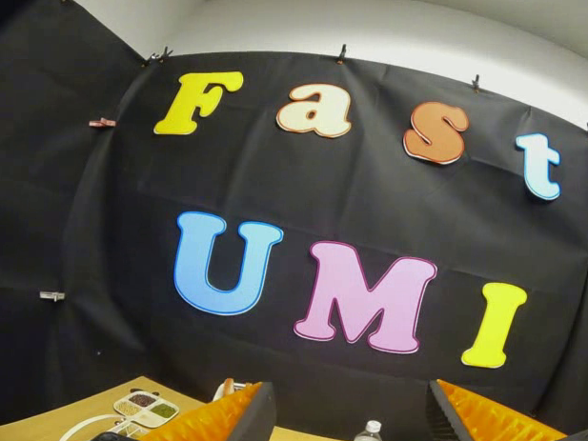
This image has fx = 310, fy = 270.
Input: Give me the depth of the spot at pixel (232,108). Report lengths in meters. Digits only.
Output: 1.007
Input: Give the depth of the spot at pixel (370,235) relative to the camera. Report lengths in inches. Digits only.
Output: 33.0
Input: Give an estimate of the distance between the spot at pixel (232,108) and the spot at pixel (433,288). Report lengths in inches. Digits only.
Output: 36.3
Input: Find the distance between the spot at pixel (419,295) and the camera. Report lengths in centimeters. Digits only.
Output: 78.0
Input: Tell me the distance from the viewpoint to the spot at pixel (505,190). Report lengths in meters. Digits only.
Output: 0.808
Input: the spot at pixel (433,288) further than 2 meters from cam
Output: No.
